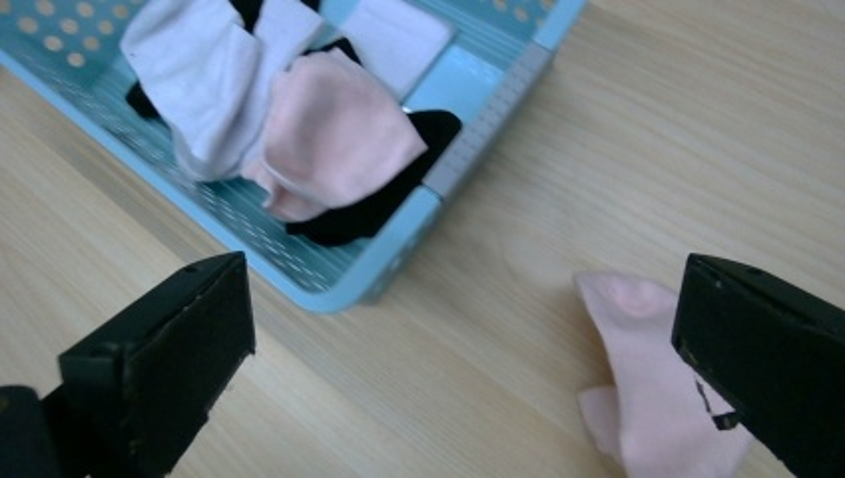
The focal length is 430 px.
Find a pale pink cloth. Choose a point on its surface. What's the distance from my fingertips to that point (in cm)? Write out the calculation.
Where the fingertips would meet: at (456, 264), depth ≈ 11.2 cm
Pale pink cloth: at (341, 140), depth ≈ 23.8 cm
Forward = object depth - fingertip depth = 23.8 - 11.2 = 12.6 cm
Right of the fingertips ≈ -5.3 cm
Down from the fingertips ≈ -6.0 cm
Straight-line distance = √(forward² + right² + down²) = √(12.6² + (-5.3)² + (-6.0)²) = 14.9 cm
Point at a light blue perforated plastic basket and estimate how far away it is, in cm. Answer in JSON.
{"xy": [60, 34], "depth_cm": 27.8}
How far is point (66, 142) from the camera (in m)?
0.30
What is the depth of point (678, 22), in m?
0.27
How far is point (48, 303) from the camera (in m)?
0.27
